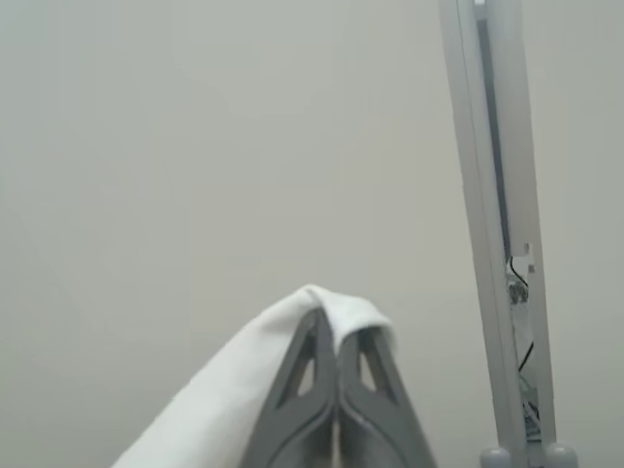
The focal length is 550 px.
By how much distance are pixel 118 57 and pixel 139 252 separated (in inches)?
10.07

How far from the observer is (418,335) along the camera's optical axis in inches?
26.14

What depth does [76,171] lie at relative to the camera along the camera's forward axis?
778mm

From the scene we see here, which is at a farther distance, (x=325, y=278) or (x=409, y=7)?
(x=325, y=278)

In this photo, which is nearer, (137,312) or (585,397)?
(585,397)

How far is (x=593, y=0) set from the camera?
52.3cm

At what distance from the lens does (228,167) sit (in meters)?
0.70

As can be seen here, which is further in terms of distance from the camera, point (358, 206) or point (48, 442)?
point (48, 442)

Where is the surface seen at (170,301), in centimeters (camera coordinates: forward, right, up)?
(78.0, -20.1, -9.7)

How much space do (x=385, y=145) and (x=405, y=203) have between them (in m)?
0.07

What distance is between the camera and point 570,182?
569 mm

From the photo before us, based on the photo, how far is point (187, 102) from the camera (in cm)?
69.4

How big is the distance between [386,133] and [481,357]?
0.942ft

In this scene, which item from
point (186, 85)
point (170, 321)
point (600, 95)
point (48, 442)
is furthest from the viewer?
point (48, 442)

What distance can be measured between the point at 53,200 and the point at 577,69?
0.69 metres

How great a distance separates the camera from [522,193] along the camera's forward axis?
1.940ft

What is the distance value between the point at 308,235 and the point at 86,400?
0.50 metres

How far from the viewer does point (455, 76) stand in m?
0.58

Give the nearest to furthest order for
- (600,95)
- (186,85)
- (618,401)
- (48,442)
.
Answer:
(600,95)
(618,401)
(186,85)
(48,442)

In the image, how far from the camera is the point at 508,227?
0.60m

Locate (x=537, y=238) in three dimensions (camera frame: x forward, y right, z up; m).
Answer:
(0.596, 0.247, -0.005)

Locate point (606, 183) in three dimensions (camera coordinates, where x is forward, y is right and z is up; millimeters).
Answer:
(555, 301, 51)

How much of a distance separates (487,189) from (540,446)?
32.8 cm
